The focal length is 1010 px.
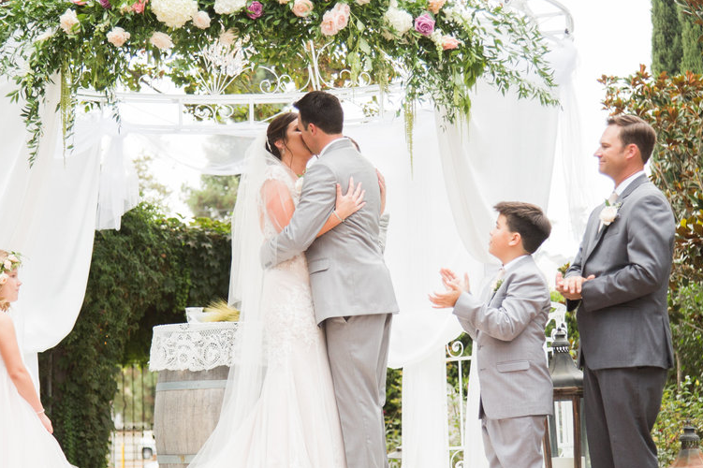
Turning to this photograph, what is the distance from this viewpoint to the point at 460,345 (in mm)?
7781

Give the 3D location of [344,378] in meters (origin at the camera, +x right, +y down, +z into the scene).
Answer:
(-0.04, 0.70, 4.88)

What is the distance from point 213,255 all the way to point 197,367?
5903mm

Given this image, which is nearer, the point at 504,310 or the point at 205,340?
the point at 504,310

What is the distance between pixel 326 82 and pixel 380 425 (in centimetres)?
698

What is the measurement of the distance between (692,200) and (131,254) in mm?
6072

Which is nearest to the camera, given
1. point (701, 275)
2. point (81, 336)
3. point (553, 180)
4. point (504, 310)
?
point (504, 310)

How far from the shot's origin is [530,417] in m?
4.40

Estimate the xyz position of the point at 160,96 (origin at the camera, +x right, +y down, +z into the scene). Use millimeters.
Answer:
(-1524, -1093, 8011)

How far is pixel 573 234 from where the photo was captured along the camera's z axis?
18.6ft

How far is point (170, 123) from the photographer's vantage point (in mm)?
7977

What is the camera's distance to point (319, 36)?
525cm

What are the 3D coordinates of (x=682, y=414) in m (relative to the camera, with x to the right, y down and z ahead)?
(3.16, 1.72, 9.66)

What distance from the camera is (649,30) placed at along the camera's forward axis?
61.4ft

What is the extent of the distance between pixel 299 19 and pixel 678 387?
6923 millimetres

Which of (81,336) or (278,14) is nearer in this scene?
(278,14)

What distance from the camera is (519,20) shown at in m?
5.49

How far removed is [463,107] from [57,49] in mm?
2137

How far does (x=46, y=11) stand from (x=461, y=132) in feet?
7.71

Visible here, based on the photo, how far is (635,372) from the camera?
172 inches

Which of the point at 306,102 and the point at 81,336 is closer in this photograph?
the point at 306,102

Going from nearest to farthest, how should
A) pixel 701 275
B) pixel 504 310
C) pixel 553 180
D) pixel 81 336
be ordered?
pixel 504 310 < pixel 553 180 < pixel 701 275 < pixel 81 336

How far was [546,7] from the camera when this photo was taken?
20.4ft
